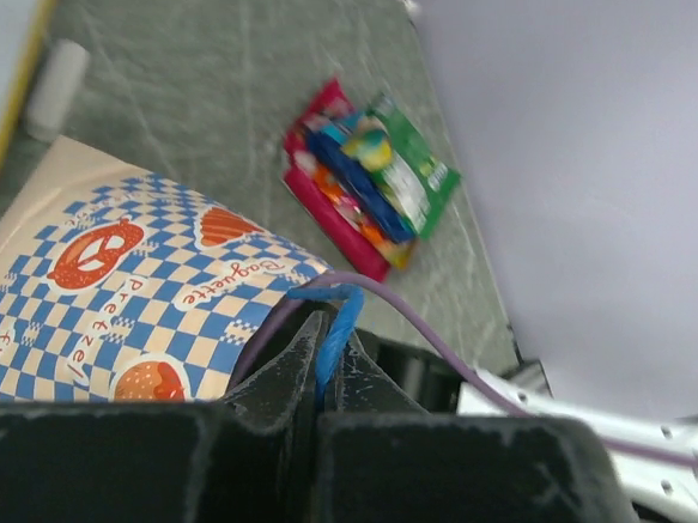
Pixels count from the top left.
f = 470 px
Weighing the spot at pixel (208, 43) against the spot at pixel (401, 96) for camera distance, the nearer is the spot at pixel (208, 43).
The spot at pixel (574, 158) sits 73.2 centimeters from the camera.
Between the spot at pixel (496, 212) and the spot at pixel (596, 86), the one more in the foreground is the spot at pixel (596, 86).
The depth of the spot at pixel (189, 91) is 58.8 centimeters.
The spot at pixel (380, 318) sits 67.8 centimeters from the camera.
A straight line from the spot at pixel (401, 96) to the spot at pixel (496, 212) would be 27.2 centimeters long.
